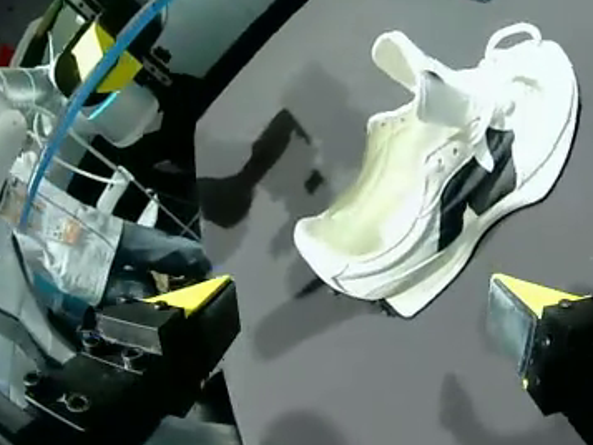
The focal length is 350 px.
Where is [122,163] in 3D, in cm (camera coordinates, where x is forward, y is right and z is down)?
(239.4, -132.4, -37.8)

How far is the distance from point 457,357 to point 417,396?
0.156 ft

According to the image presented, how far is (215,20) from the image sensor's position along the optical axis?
218.2 cm

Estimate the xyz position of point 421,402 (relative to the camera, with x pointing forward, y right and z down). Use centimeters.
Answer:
(25.4, 9.4, 15.5)

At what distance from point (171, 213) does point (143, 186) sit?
277mm

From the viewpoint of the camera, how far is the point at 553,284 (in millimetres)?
209

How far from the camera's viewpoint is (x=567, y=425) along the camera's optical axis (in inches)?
6.35

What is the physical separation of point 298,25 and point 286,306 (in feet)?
2.35

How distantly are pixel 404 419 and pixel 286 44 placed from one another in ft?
2.69

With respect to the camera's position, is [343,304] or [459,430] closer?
[459,430]

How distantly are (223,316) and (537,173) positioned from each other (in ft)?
0.81

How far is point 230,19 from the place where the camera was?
220.3cm

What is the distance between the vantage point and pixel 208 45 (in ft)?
7.53

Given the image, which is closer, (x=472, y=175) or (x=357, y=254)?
(x=472, y=175)

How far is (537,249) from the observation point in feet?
0.75

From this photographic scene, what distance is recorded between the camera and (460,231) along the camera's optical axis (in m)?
0.25

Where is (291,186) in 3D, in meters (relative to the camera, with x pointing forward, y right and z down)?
(0.509, -0.007, -0.051)

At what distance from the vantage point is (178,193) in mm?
2405

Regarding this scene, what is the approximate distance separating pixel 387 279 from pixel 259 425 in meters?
0.26

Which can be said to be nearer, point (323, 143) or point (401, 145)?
point (401, 145)

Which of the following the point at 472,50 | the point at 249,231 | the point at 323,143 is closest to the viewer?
the point at 472,50

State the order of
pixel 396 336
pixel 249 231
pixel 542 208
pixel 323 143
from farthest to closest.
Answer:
pixel 249 231
pixel 323 143
pixel 396 336
pixel 542 208

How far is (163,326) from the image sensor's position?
0.08 m
